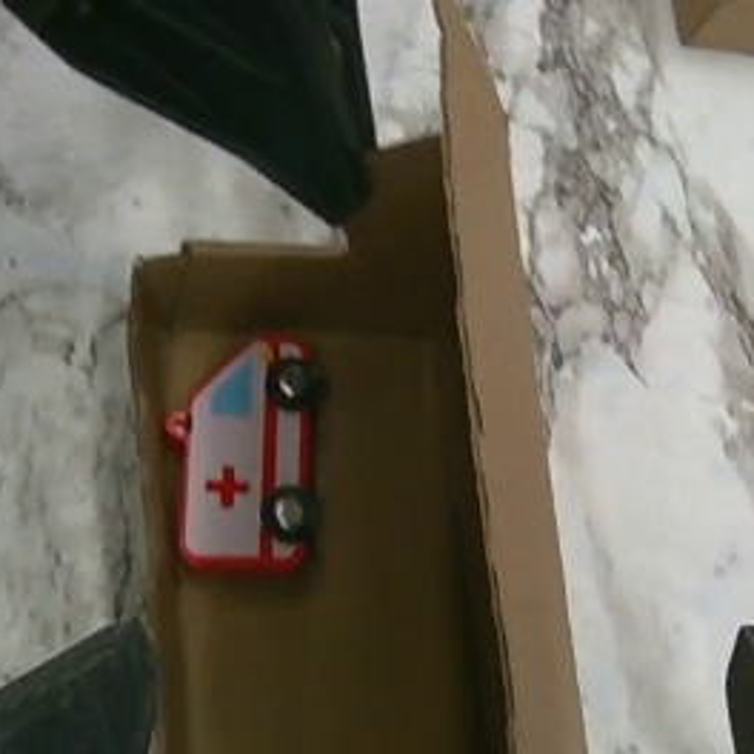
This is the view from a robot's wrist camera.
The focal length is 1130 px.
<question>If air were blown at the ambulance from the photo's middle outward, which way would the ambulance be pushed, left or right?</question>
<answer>left</answer>
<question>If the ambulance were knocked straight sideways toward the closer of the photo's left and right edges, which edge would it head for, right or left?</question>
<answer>left</answer>
